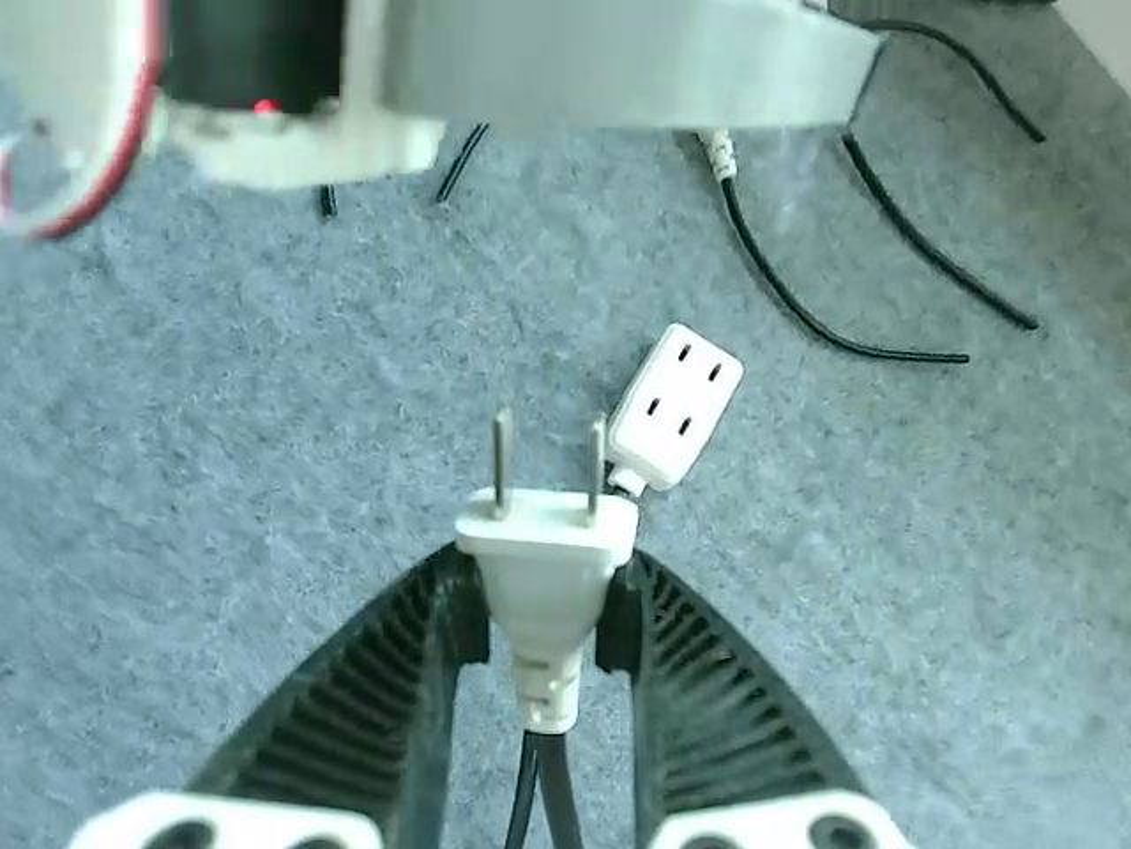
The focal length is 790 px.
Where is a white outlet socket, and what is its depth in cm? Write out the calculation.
Pixel: (681, 400)
Edges: (633, 470), (709, 343)
Size in pixels = √((709 - 633)² + (470 - 343)²) = 148 px
Physical size ≈ 4.9 cm
Depth = focal length · physical size / size in pixels = 790 · 4.9 / 148 = 26.2 cm
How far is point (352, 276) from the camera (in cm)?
25.7
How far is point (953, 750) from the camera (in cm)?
27.4
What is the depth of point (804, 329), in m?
0.30
